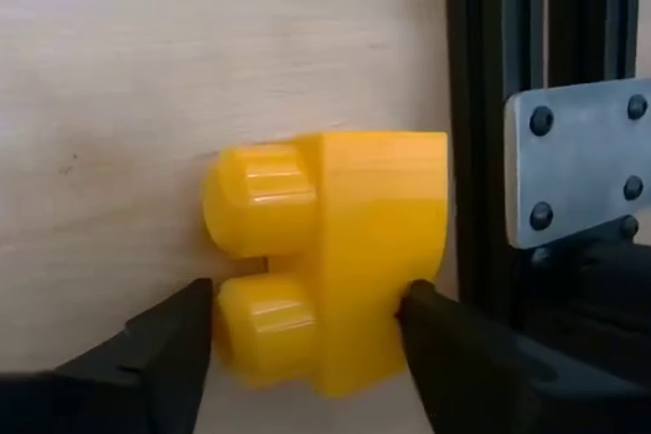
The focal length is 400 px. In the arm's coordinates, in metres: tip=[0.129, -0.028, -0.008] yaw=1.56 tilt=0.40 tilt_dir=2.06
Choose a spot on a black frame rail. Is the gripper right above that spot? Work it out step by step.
Black frame rail: pixel (495, 124)
Going straight down, the gripper lands at: (311, 293)
Error right in the image ≈ 0.055 m
Error up in the image ≈ 0.046 m
Image right, in the arm's axes = (cos(yaw), sin(yaw)) = (cos(1.56), sin(1.56)) = (0.011, 1.000)
Image up, in the arm's axes = (-sin(yaw), cos(yaw)) = (-1.000, 0.011)
Move = error right × image right + error up × image up = 0.055 × (0.011, 1.000) + 0.046 × (-1.000, 0.011) = (-0.045, 0.056) m
Target = tip + move = (0.129, -0.028) + (-0.045, 0.056) = (0.084, 0.028) m
Distance to move = √((-0.045)² + 0.056²) = 0.072 m
Lined up (within 0.02 m)? 0.072 ≥ 0.02, so no
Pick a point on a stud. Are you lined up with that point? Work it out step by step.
Stud: pixel (248, 327)
Going straight down, the gripper lands at: (311, 293)
Error right in the image ≈ -0.023 m
Error up in the image ≈ 0.000 m
Image right, in the arm's axes = (cos(yaw), sin(yaw)) = (cos(1.56), sin(1.56)) = (0.011, 1.000)
Image up, in the arm's axes = (-sin(yaw), cos(yaw)) = (-1.000, 0.011)
Move = error right × image right + error up × image up = -0.023 × (0.011, 1.000) + 0.000 × (-1.000, 0.011) = (0.000, -0.023) m
Target = tip + move = (0.129, -0.028) + (0.000, -0.023) = (0.129, -0.051) m
Distance to move = √(0.000² + (-0.023)²) = 0.023 m
Lined up (within 0.02 m)? 0.023 ≥ 0.02, so no
